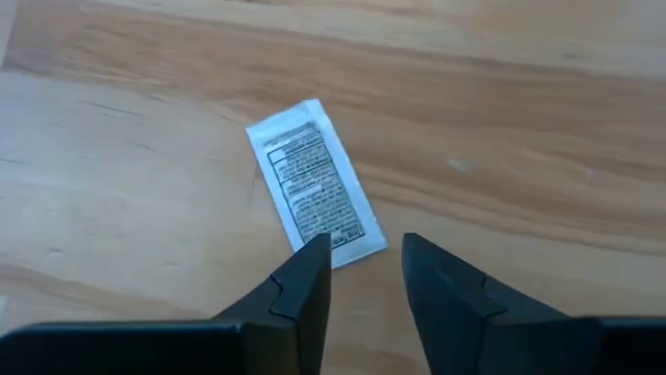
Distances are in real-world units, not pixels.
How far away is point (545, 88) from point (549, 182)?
38 mm

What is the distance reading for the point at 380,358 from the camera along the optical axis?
129 mm

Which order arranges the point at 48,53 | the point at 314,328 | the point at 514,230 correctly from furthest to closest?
the point at 48,53 → the point at 514,230 → the point at 314,328

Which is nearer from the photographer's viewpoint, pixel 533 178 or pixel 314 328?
pixel 314 328

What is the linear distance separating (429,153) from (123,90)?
5.42 inches

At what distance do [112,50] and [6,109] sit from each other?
5.6cm

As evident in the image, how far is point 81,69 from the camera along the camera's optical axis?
0.154 metres

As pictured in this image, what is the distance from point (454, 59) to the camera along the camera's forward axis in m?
0.140

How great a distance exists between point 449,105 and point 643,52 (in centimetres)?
8.0

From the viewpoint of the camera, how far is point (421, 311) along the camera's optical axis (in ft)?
0.289

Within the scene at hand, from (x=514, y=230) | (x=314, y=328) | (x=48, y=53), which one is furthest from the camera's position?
(x=48, y=53)

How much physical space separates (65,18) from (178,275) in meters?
0.134

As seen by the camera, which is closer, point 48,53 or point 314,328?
point 314,328

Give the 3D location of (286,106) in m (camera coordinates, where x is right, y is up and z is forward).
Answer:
(-0.021, 0.034, 0.143)

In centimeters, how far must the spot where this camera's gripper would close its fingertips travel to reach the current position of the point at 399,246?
2.7

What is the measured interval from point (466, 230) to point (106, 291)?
5.91 inches

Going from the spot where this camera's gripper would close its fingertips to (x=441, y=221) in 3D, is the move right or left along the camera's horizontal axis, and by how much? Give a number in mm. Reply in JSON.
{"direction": "right", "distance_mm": 31}

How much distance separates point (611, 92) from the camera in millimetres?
133

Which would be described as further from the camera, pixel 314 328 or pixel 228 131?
pixel 228 131

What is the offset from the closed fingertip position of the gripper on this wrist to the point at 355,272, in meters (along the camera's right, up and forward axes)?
(-0.003, -0.014, 0.023)

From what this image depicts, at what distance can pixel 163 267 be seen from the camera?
0.456 feet

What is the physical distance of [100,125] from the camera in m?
0.150

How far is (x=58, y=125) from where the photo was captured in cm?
15.1

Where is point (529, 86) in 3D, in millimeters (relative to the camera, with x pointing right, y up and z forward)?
(78, 41, 136)

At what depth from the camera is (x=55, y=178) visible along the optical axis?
0.487 feet

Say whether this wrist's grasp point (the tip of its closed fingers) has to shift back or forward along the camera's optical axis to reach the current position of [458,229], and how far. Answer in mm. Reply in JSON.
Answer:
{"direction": "forward", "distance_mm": 23}

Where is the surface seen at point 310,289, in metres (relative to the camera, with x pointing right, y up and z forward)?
(-0.005, -0.021, 0.070)
